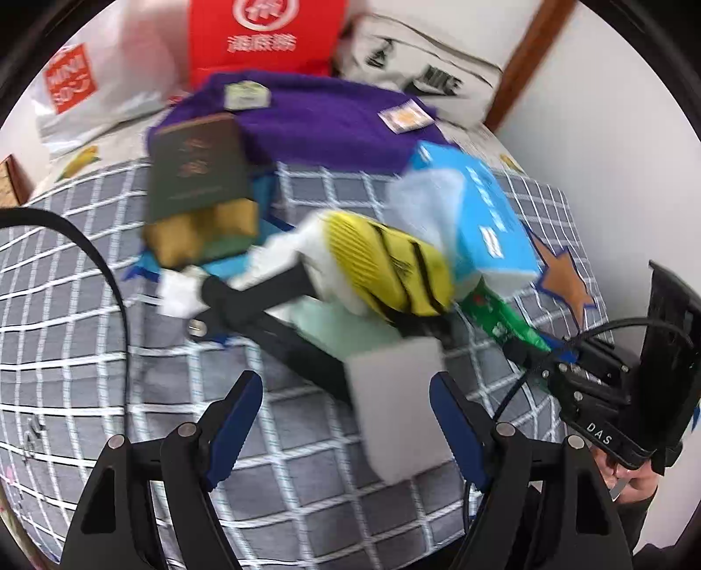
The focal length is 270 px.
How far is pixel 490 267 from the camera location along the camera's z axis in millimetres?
180

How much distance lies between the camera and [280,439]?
0.15m

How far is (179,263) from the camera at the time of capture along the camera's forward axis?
0.557 ft

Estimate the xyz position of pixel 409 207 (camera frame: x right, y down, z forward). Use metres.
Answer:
(0.059, -0.089, 0.233)

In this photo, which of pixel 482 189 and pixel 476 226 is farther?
pixel 482 189

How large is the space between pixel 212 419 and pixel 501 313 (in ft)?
0.64

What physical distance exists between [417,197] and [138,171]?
283 millimetres

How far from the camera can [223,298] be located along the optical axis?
16.2cm

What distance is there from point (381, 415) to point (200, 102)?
1.140 ft

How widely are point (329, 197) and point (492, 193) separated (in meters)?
0.16

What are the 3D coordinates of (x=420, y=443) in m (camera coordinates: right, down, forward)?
(0.043, 0.080, 0.135)

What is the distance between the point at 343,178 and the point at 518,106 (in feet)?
2.18

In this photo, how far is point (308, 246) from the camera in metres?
0.17

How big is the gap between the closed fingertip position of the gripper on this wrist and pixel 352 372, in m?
0.01

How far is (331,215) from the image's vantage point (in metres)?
0.16

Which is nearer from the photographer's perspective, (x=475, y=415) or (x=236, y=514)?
(x=475, y=415)

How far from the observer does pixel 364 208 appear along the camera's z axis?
0.24 metres

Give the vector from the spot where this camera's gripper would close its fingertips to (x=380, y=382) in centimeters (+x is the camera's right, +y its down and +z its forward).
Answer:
(1.9, 0.6, 0.6)

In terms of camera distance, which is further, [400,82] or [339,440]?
[400,82]

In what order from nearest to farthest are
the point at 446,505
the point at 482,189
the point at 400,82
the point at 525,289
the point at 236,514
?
1. the point at 236,514
2. the point at 446,505
3. the point at 482,189
4. the point at 525,289
5. the point at 400,82

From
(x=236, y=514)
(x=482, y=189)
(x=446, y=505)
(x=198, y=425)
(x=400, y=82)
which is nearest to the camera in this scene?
(x=198, y=425)

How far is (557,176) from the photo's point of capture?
1.515 ft

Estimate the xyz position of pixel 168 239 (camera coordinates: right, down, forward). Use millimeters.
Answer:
(-114, -42, 143)

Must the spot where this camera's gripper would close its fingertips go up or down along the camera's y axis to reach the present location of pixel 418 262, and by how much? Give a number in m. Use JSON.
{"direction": "up", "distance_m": 0.065}

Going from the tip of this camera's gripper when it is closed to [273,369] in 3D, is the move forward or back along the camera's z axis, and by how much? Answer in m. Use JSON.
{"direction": "forward", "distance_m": 0.035}

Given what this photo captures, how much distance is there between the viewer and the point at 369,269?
138mm

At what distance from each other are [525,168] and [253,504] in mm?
846
